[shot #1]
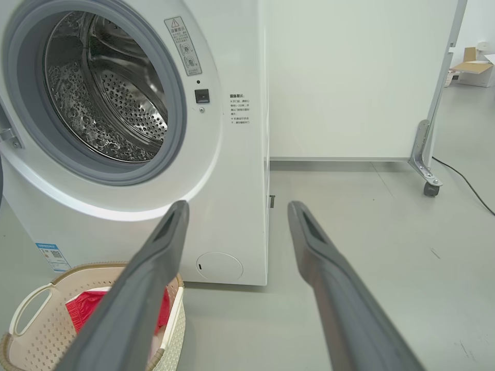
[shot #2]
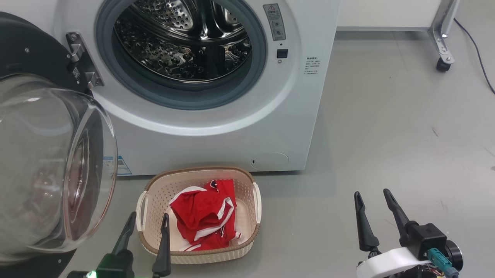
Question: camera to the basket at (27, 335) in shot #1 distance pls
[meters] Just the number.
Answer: 0.403

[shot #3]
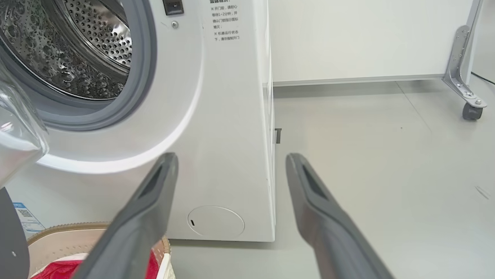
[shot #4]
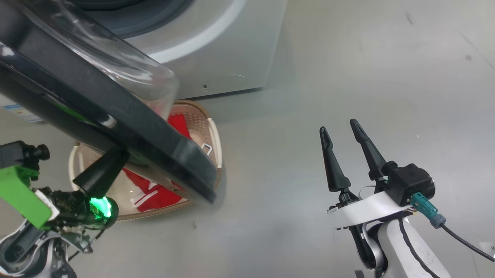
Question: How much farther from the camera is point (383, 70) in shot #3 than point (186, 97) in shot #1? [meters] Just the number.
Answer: 0.585

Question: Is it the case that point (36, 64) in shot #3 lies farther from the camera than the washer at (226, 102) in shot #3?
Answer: yes

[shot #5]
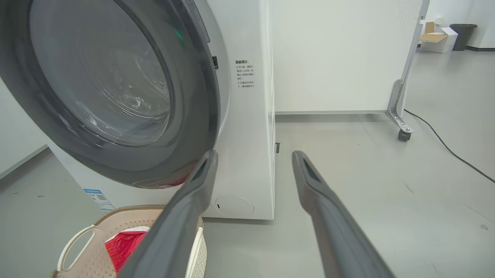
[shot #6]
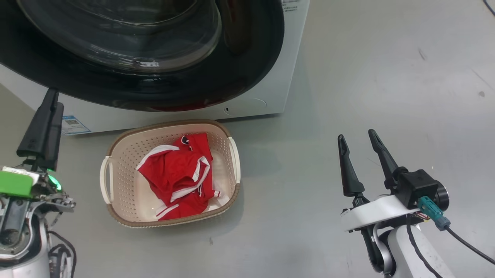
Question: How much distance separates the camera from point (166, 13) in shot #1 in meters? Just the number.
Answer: 0.370

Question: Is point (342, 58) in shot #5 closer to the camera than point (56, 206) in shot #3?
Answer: no

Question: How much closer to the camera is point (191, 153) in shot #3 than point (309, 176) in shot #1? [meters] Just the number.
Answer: 0.752

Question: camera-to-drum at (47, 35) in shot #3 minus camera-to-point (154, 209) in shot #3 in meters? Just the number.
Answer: 0.578

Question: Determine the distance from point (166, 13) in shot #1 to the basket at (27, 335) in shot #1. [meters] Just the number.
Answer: 0.603

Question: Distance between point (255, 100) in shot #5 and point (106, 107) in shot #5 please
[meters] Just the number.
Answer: 0.369

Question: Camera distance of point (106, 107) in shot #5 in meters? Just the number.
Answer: 0.451

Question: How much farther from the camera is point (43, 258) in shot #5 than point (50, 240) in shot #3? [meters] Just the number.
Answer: 0.089

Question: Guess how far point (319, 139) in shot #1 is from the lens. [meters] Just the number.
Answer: 1.097

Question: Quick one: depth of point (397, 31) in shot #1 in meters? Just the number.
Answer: 0.889

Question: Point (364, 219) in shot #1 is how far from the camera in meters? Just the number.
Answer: 0.886

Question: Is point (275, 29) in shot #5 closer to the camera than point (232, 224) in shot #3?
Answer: no

